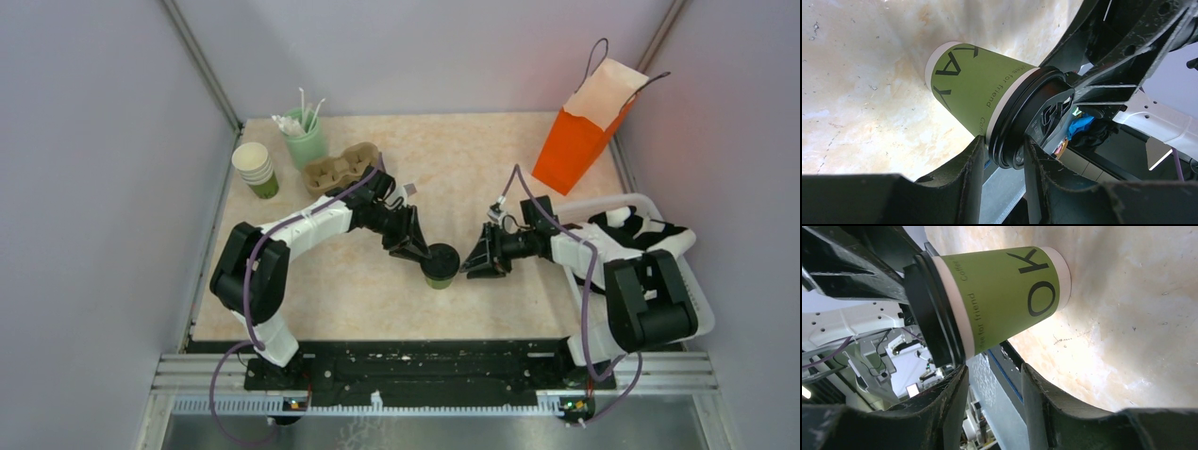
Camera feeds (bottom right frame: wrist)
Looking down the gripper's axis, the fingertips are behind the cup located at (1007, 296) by 0.029m.
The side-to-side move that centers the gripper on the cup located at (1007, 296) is 0.009m to the right.
